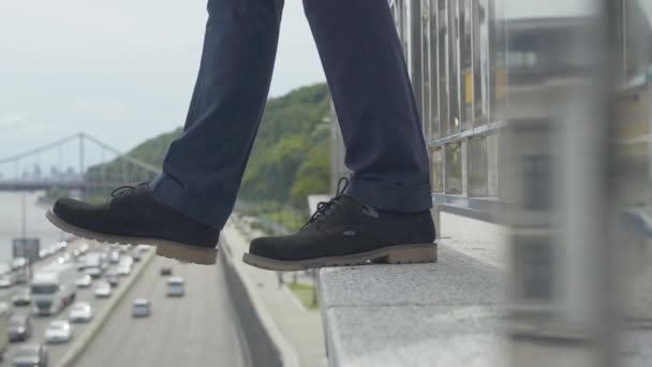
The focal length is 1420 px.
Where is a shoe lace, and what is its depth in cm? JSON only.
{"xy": [328, 204], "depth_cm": 232.0}
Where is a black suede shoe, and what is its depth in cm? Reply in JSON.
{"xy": [350, 238], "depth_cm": 226.5}
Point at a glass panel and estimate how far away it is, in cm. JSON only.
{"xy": [492, 165], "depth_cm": 276.4}
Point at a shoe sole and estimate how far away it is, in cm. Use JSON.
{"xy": [352, 260], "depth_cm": 227.7}
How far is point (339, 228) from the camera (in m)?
2.26
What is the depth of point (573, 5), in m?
1.24
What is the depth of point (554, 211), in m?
1.25
